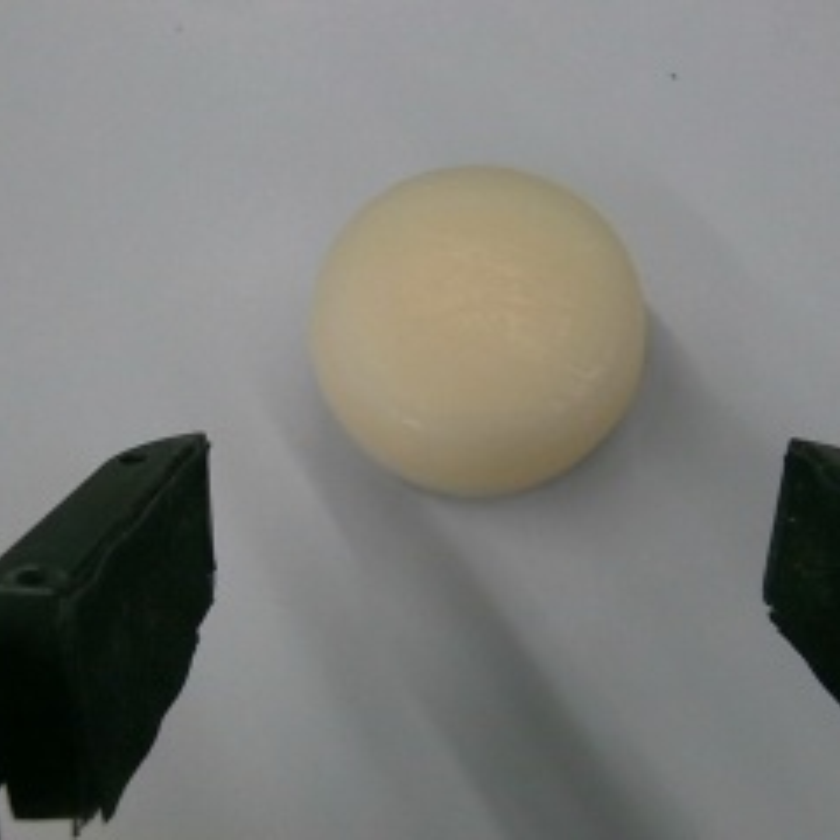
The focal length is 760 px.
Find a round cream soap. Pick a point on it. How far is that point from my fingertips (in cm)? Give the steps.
Where the fingertips would meet: pixel (475, 464), depth ≈ 11.2 cm
Round cream soap: pixel (477, 327), depth ≈ 14.3 cm
Forward = object depth - fingertip depth = 14.3 - 11.2 = 3.1 cm
Right of the fingertips ≈ 0.3 cm
Down from the fingertips ≈ -2.4 cm
Total distance = sqrt(forward^2 + right^2 + down^2) = sqrt(3.1^2 + 0.3^2 + (-2.4)^2) = 3.9 cm
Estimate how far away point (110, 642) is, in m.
0.070
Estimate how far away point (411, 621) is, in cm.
15.6
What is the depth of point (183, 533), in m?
0.085
